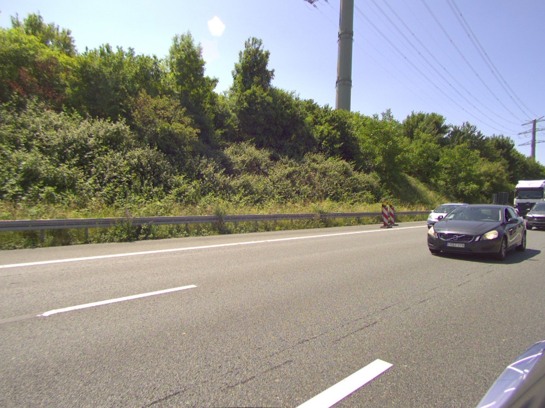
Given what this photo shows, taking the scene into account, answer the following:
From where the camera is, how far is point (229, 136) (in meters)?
27.9

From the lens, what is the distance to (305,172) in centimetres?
2771

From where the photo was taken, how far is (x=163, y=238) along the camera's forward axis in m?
12.4

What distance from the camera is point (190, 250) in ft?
31.8

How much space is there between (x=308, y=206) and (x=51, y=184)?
43.1ft

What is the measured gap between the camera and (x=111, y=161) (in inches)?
639

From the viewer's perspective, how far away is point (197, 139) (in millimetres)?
24297

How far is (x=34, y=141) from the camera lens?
15356 millimetres

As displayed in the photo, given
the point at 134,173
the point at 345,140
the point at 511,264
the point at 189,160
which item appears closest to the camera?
the point at 511,264

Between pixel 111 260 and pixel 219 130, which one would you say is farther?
pixel 219 130

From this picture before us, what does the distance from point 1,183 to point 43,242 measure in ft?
14.4

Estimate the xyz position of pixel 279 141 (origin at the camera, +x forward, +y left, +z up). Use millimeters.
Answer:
(31375, -608, 5594)

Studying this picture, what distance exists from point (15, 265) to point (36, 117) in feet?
39.9

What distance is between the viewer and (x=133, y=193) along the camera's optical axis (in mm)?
15610

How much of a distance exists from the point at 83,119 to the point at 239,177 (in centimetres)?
993

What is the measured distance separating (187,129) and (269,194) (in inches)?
263

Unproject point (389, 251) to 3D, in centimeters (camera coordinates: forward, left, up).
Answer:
(1040, -346, -135)

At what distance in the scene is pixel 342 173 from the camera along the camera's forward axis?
98.9ft

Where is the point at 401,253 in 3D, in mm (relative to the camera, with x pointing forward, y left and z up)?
(9930, -3648, -1359)

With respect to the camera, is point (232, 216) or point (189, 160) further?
point (189, 160)

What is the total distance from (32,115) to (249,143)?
1631 centimetres

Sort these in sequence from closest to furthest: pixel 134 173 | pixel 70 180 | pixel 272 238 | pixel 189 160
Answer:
pixel 272 238 → pixel 70 180 → pixel 134 173 → pixel 189 160
